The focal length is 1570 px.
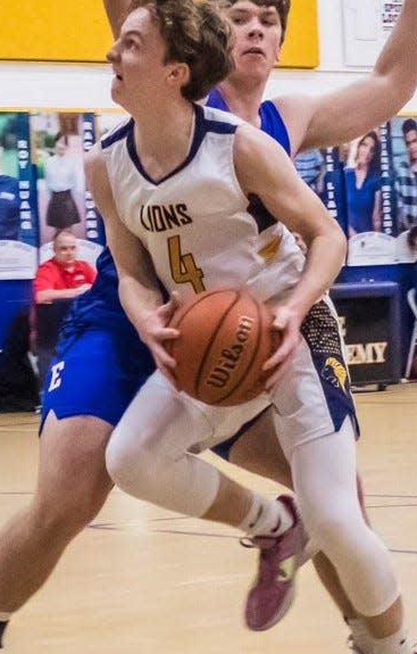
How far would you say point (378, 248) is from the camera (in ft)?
44.4

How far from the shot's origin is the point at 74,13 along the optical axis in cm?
1233

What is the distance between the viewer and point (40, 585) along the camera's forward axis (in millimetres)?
3332

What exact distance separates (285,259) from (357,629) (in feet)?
2.64

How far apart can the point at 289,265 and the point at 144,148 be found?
40 centimetres

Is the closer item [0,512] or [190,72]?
[190,72]

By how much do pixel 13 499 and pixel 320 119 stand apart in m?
3.72

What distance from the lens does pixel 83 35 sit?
40.6ft

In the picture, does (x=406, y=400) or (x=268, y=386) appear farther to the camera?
(x=406, y=400)

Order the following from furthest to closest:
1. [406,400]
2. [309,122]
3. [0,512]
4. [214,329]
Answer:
[406,400], [0,512], [309,122], [214,329]

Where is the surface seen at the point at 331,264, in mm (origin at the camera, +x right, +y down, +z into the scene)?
(246, -125, 3152)

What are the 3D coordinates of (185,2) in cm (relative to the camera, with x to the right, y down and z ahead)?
(-5, -67, 323)

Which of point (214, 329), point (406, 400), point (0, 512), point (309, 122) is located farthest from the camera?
point (406, 400)

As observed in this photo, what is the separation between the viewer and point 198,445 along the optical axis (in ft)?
11.0

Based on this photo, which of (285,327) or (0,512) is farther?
(0,512)

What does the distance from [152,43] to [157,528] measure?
315cm

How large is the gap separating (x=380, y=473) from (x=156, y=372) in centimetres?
428

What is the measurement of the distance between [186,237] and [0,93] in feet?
30.1

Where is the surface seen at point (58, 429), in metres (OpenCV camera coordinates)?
(-0.31, 0.21, 3.25)

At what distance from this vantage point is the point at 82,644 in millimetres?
4083

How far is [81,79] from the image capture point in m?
12.4

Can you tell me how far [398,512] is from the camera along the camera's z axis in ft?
20.2

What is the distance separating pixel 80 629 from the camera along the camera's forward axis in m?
4.27
